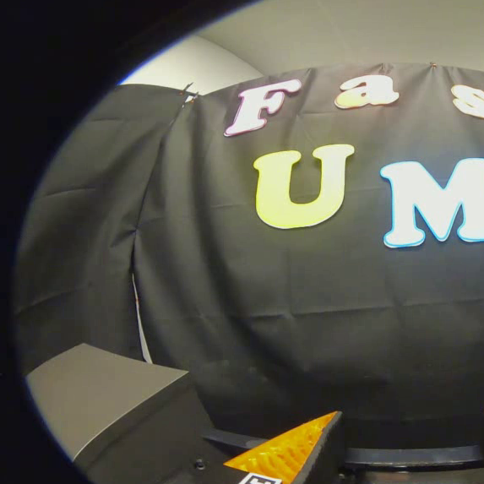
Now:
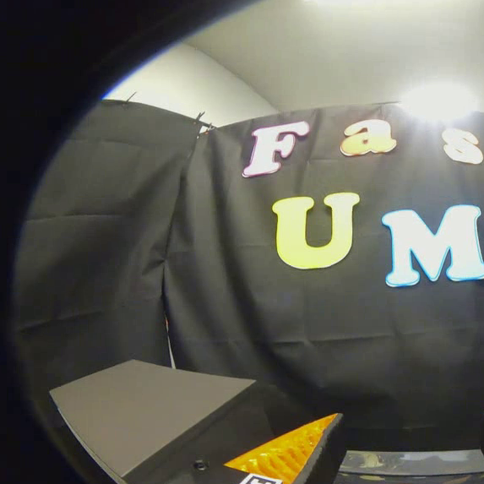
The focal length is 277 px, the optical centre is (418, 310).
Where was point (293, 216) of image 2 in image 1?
[276, 171]
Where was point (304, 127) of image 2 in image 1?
[296, 84]
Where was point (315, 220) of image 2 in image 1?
[302, 174]
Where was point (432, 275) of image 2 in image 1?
[441, 235]
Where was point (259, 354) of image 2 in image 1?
[235, 331]
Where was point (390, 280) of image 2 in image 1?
[389, 240]
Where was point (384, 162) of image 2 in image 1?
[385, 114]
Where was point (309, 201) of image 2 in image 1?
[296, 154]
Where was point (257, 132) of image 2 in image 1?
[244, 93]
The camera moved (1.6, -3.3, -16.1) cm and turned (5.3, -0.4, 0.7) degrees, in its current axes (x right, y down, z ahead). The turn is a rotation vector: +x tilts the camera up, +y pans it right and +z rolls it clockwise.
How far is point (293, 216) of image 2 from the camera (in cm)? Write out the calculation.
Same point in image 1: (276, 171)
Lens distortion: too large to triangulate
Depth ≈ 89.7 cm
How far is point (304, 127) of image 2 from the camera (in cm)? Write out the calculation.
Same point in image 1: (296, 84)
Lens distortion: too large to triangulate
Depth ≈ 88.6 cm
